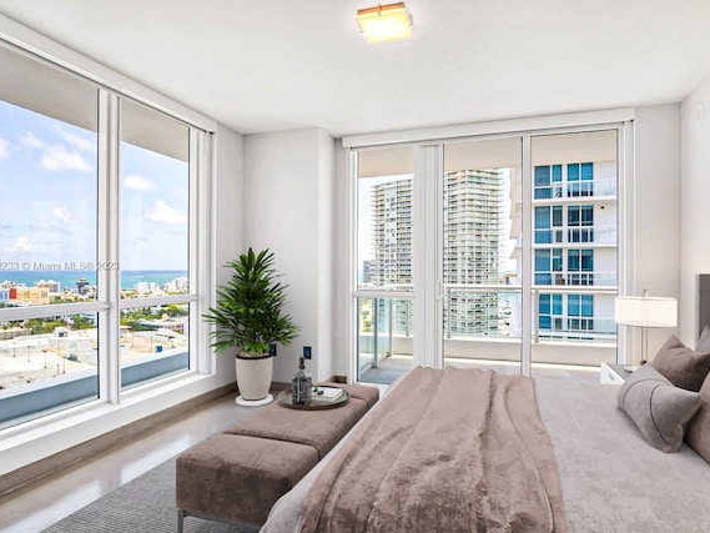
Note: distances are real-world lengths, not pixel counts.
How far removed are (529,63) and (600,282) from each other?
7.14 feet

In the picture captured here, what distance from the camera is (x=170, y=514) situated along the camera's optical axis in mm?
2316

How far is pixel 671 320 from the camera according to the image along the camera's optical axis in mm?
3148

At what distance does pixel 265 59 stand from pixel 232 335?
7.75ft

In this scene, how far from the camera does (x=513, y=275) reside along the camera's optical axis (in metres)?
4.39

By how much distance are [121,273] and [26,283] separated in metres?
0.69

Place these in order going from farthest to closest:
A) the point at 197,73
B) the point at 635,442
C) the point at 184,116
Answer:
the point at 184,116
the point at 197,73
the point at 635,442

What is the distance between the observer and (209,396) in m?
4.28

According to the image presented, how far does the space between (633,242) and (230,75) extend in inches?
140

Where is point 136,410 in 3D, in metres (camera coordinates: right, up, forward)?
(-1.64, -1.08, 3.46)

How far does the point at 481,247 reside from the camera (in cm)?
451

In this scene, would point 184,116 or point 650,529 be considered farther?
point 184,116

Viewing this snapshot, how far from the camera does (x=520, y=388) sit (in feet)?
8.44

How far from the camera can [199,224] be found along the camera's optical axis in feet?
14.3

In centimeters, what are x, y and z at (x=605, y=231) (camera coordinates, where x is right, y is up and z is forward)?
(230, 32, 414)

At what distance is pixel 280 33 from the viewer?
8.95ft

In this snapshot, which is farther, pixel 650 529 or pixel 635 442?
pixel 635 442

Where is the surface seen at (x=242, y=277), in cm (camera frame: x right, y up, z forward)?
(-103, -10, 422)

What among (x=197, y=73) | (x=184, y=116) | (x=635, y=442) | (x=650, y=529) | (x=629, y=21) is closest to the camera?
(x=650, y=529)

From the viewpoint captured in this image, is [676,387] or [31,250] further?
[31,250]

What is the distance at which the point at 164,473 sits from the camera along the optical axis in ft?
9.11

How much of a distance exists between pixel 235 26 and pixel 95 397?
8.87 feet

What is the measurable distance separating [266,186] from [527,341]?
3018mm
